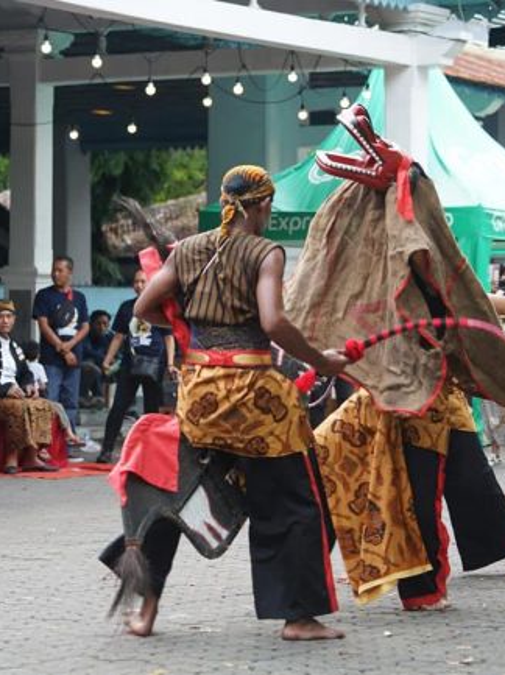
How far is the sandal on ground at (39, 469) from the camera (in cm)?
1585.2
